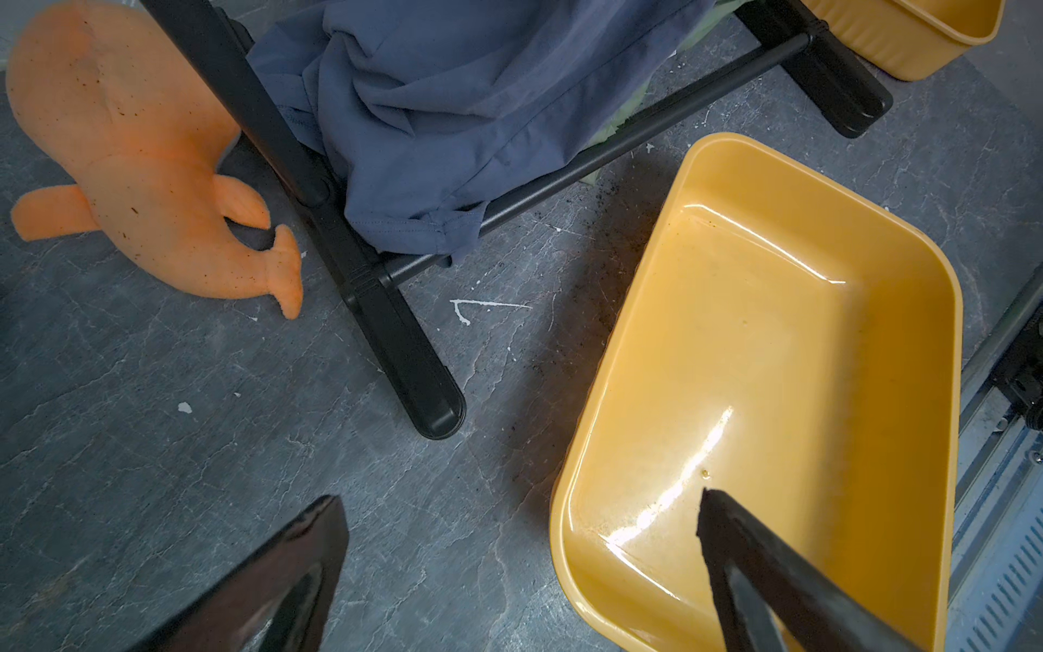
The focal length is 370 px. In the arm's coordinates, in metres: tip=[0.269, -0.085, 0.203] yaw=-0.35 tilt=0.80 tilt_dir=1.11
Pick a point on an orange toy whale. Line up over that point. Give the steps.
Orange toy whale: pixel (141, 159)
Going straight down, the gripper lands at: (493, 469)
Error right in the image ≈ -0.232 m
Error up in the image ≈ 0.180 m
Image right, in the arm's axes = (cos(yaw), sin(yaw)) = (cos(-0.35), sin(-0.35)) = (0.939, -0.343)
Image up, in the arm's axes = (-sin(yaw), cos(yaw)) = (0.343, 0.939)
Move = error right · image right + error up · image up = -0.232 · (0.939, -0.343) + 0.180 · (0.343, 0.939) = (-0.156, 0.249) m
Target = tip + move = (0.269, -0.085) + (-0.156, 0.249) = (0.113, 0.164) m
Length of the move = √((-0.156)² + 0.249²) = 0.294 m
Already lined up (within 0.02 m)? 0.294 ≥ 0.02, so no
